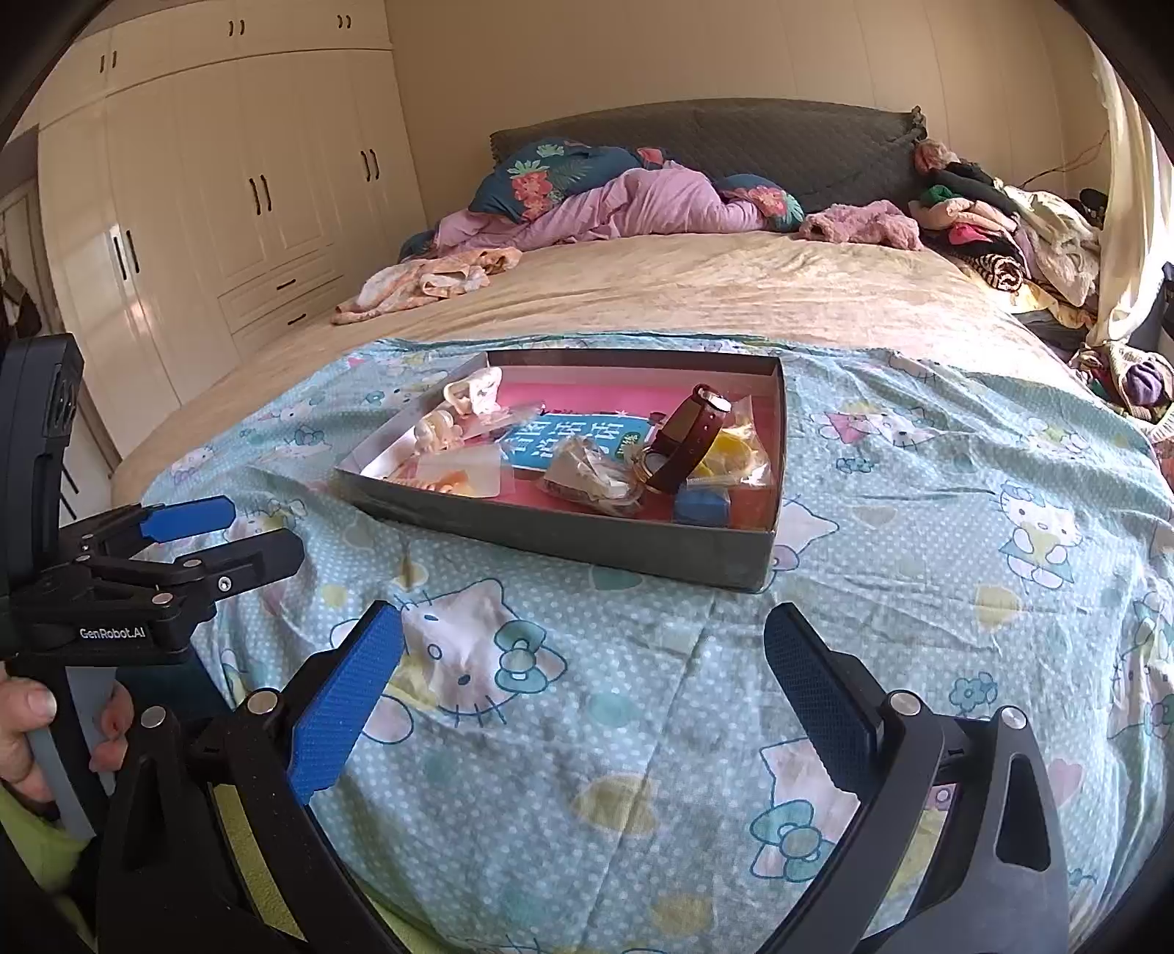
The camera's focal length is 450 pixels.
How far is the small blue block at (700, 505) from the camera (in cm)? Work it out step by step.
True size: about 3.0 cm
Edge pixels: (673, 503), (729, 508)
Size in pixels = sqrt((729 - 673)^2 + (508 - 503)^2) = 56 px
Depth = focal length * true size / size in pixels = 450 * 3.0 / 56 = 24.1 cm
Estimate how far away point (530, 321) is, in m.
0.65
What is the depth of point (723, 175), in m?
1.57
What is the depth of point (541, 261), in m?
1.16
